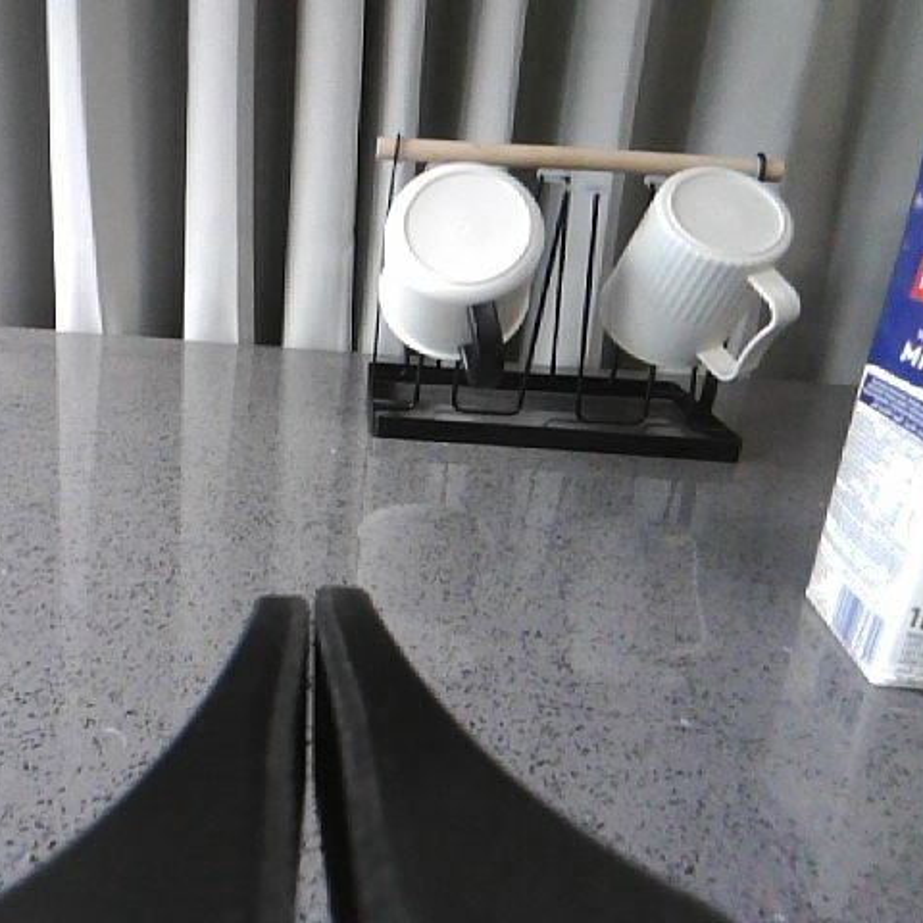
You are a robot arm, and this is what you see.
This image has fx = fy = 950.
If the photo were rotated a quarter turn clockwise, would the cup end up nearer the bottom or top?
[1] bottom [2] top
1
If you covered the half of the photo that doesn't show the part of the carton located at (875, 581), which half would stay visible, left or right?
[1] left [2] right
2
